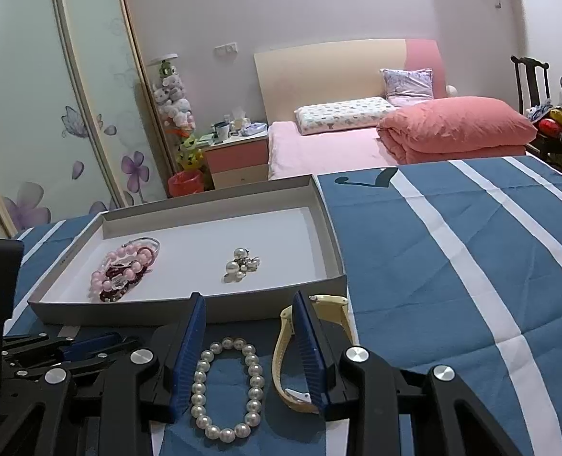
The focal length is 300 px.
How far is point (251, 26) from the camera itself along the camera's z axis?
1.81 meters

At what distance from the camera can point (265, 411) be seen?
160 mm

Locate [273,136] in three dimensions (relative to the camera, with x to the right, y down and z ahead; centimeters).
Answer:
(-4.4, -59.2, 184.9)

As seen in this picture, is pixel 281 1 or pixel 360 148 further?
pixel 281 1

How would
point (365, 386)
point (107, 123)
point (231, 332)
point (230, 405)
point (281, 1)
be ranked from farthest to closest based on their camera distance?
point (281, 1), point (107, 123), point (231, 332), point (230, 405), point (365, 386)

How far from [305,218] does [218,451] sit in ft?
0.87

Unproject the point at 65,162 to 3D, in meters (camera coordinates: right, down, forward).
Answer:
(-1.036, -0.323, 1.135)

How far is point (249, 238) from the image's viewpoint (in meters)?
0.34

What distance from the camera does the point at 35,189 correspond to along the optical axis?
92.1 cm

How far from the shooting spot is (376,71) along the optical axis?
6.257 feet

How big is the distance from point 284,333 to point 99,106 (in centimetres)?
177.4

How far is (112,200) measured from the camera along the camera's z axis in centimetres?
152.0

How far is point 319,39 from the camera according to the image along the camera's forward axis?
1867 millimetres

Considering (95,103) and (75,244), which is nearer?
(75,244)

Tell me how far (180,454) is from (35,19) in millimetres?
1750

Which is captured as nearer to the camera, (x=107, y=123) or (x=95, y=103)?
(x=95, y=103)

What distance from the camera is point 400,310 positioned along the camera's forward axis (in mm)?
211

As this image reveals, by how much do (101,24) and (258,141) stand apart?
1399mm

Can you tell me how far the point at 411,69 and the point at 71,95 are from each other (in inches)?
90.15

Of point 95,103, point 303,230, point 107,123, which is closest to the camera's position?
point 303,230

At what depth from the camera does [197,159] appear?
2089 mm

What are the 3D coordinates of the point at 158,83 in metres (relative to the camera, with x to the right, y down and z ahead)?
(-0.877, -1.069, 1.859)

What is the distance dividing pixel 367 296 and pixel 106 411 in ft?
0.70
